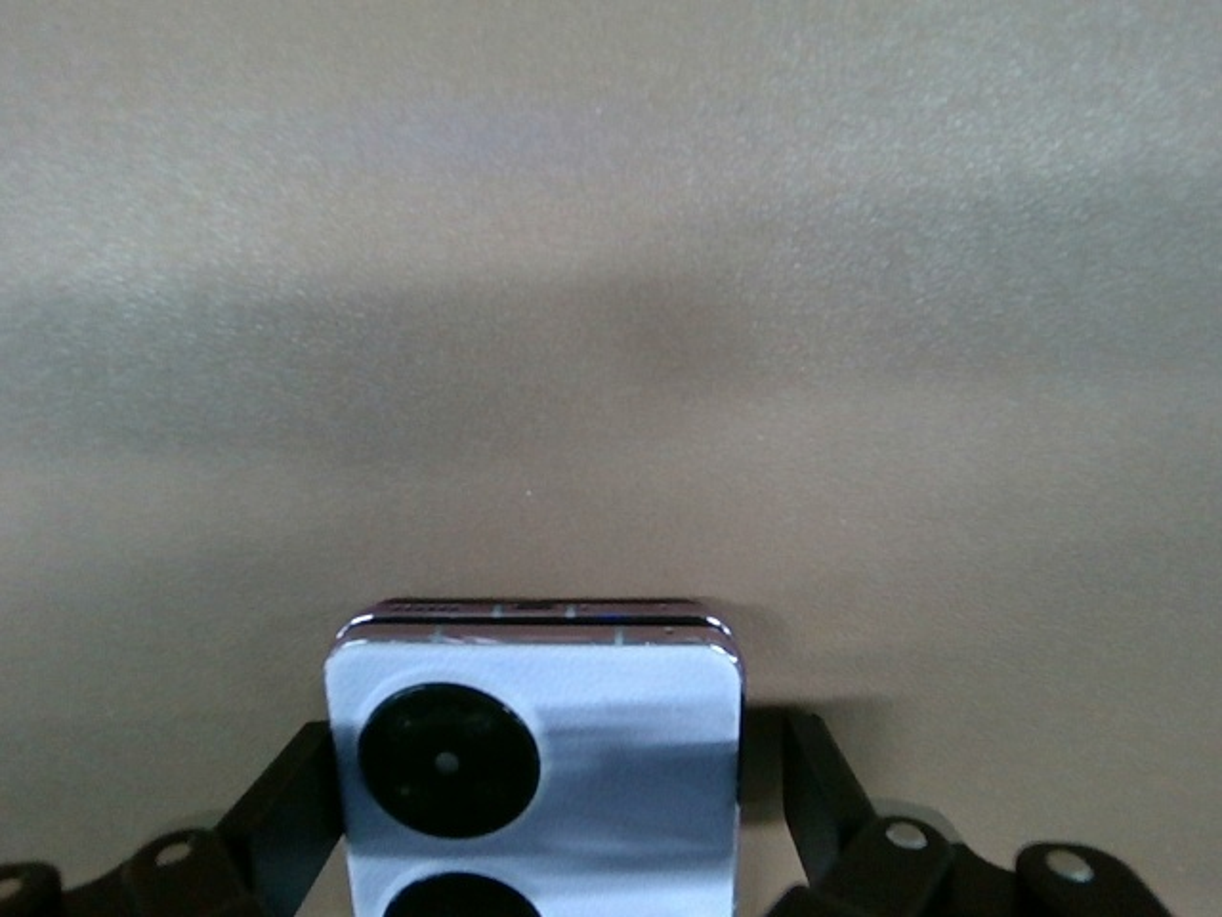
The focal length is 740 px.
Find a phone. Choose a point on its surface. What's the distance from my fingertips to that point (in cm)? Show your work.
Where the fingertips would meet: pixel (567, 730), depth ≈ 16.4 cm
Phone: pixel (533, 765), depth ≈ 12.2 cm
Forward = object depth − fingertip depth = 12.2 − 16.4 = -4.2 cm
Right of the fingertips ≈ -0.3 cm
Down from the fingertips ≈ -1.0 cm
Distance = √(forward² + right² + down²) = √((-4.2)² + (-0.3)² + (-1.0)²) = 4.3 cm
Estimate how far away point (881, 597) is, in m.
0.132
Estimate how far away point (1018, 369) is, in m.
0.121
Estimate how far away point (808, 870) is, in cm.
12.9
